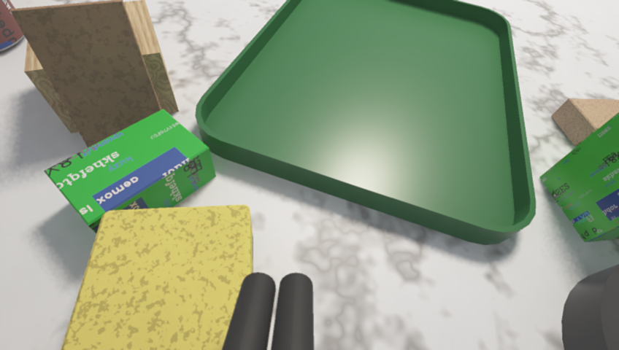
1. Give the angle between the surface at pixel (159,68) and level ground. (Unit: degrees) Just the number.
90
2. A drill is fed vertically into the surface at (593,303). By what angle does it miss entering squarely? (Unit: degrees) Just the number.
90
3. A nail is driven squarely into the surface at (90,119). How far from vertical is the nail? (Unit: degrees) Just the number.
73
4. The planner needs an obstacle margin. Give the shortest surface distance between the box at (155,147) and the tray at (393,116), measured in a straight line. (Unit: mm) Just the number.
11
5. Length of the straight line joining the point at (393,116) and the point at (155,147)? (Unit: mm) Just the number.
171
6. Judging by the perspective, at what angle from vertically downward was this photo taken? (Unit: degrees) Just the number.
36
